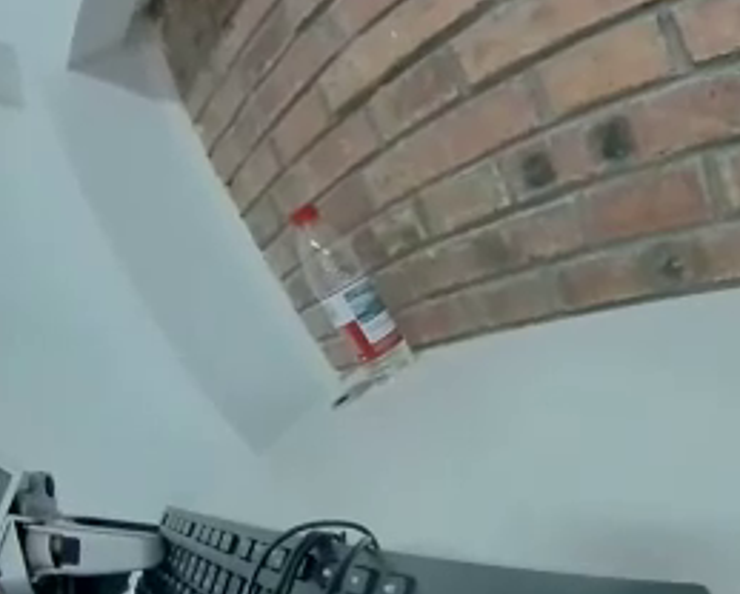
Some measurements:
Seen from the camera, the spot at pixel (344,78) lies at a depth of 51.9 centimetres.
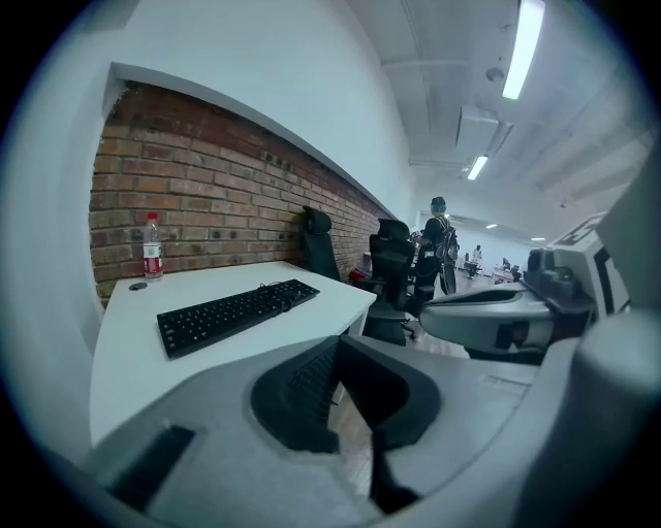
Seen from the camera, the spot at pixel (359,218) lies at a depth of 175.8 centimetres.
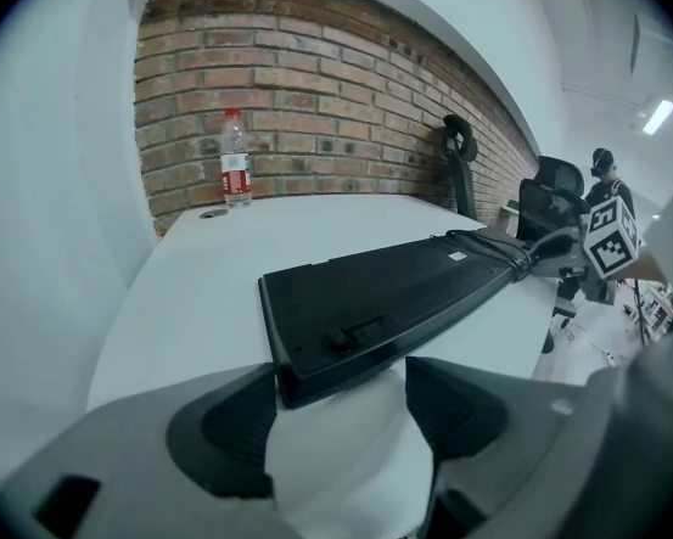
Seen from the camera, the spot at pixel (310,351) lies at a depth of 8.5 centimetres.
